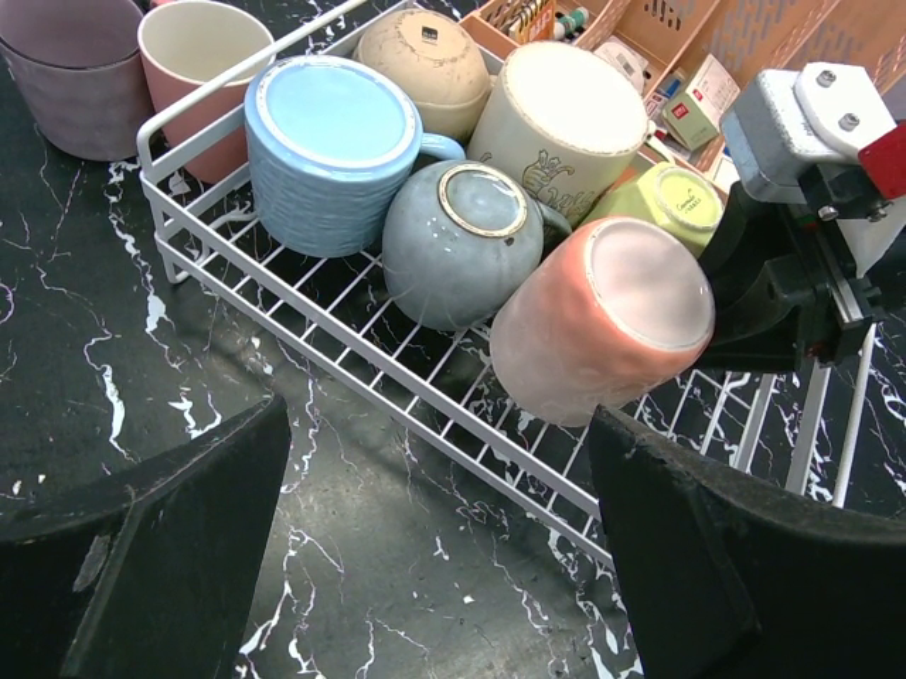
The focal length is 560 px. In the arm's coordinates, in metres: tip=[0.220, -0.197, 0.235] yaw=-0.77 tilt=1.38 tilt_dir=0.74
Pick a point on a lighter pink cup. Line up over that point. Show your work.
Lighter pink cup: pixel (612, 317)
Where the gripper would land: (332, 540)
Offset right in the image ~ 0.089 m
Offset up in the image ~ 0.069 m
Image right, in the arm's axes = (cos(yaw), sin(yaw)) = (cos(-0.77), sin(-0.77)) = (0.718, -0.696)
Image up, in the arm's axes = (-sin(yaw), cos(yaw)) = (0.696, 0.718)
Move = offset right * image right + offset up * image up = 0.089 * (0.718, -0.696) + 0.069 * (0.696, 0.718) = (0.112, -0.012) m
Target = tip + move = (0.220, -0.197) + (0.112, -0.012) = (0.332, -0.209) m
Distance to move = sqrt(0.112**2 + (-0.012)**2) = 0.113 m
Lined up before moving (within 0.02 m)? 0.113 >= 0.02, so no
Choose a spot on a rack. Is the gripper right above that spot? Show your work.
Rack: pixel (501, 444)
Where the gripper would land: (332, 540)
Offset right in the image ~ 0.068 m
Offset up in the image ~ 0.034 m
Image right, in the arm's axes = (cos(yaw), sin(yaw)) = (cos(-0.77), sin(-0.77)) = (0.718, -0.696)
Image up, in the arm's axes = (-sin(yaw), cos(yaw)) = (0.696, 0.718)
Move = offset right * image right + offset up * image up = 0.068 * (0.718, -0.696) + 0.034 * (0.696, 0.718) = (0.072, -0.023) m
Target = tip + move = (0.220, -0.197) + (0.072, -0.023) = (0.292, -0.220) m
Distance to move = sqrt(0.072**2 + (-0.023)**2) = 0.076 m
Lined up (within 0.02 m)? 0.076 >= 0.02, so no
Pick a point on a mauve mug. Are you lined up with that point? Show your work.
Mauve mug: pixel (71, 53)
Where the gripper would land: (332, 540)
Offset right in the image ~ -0.224 m
Offset up in the image ~ 0.310 m
Image right, in the arm's axes = (cos(yaw), sin(yaw)) = (cos(-0.77), sin(-0.77)) = (0.718, -0.696)
Image up, in the arm's axes = (-sin(yaw), cos(yaw)) = (0.696, 0.718)
Move = offset right * image right + offset up * image up = -0.224 * (0.718, -0.696) + 0.310 * (0.696, 0.718) = (0.055, 0.378) m
Target = tip + move = (0.220, -0.197) + (0.055, 0.378) = (0.275, 0.181) m
Distance to move = sqrt(0.055**2 + 0.378**2) = 0.382 m
Lined up (within 0.02 m)? 0.382 >= 0.02, so no
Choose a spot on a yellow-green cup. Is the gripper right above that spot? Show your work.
Yellow-green cup: pixel (668, 197)
Where the gripper would land: (332, 540)
Offset right in the image ~ 0.156 m
Offset up in the image ~ 0.177 m
Image right, in the arm's axes = (cos(yaw), sin(yaw)) = (cos(-0.77), sin(-0.77)) = (0.718, -0.696)
Image up, in the arm's axes = (-sin(yaw), cos(yaw)) = (0.696, 0.718)
Move = offset right * image right + offset up * image up = 0.156 * (0.718, -0.696) + 0.177 * (0.696, 0.718) = (0.235, 0.019) m
Target = tip + move = (0.220, -0.197) + (0.235, 0.019) = (0.455, -0.178) m
Distance to move = sqrt(0.235**2 + 0.019**2) = 0.236 m
Lined up (within 0.02 m)? 0.236 >= 0.02, so no
